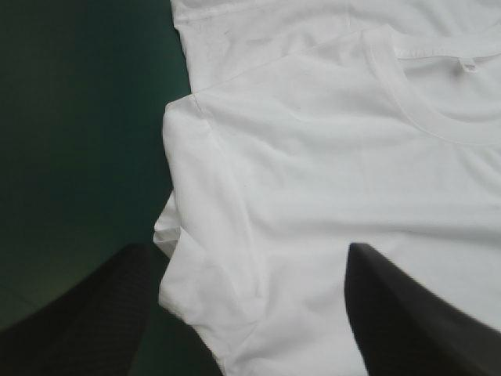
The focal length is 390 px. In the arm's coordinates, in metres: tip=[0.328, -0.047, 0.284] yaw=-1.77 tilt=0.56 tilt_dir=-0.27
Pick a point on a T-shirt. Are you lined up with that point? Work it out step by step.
T-shirt: pixel (313, 180)
Where the gripper would land: (240, 255)
Gap right in the image ≈ 0.063 m
Gap up in the image ≈ 0.060 m
Image right, in the arm's axes = (cos(yaw), sin(yaw)) = (cos(-1.77), sin(-1.77)) = (-0.198, -0.980)
Image up, in the arm's axes = (-sin(yaw), cos(yaw)) = (0.980, -0.198)
Move = gap right × image right + gap up × image up = 0.063 × (-0.198, -0.980) + 0.060 × (0.980, -0.198) = (0.046, -0.074) m
Target = tip + move = (0.328, -0.047) + (0.046, -0.074) = (0.374, -0.121) m
Length of the move = √(0.046² + (-0.074)²) = 0.087 m
Lined up (within 0.02 m)? 0.087 ≥ 0.02, so no
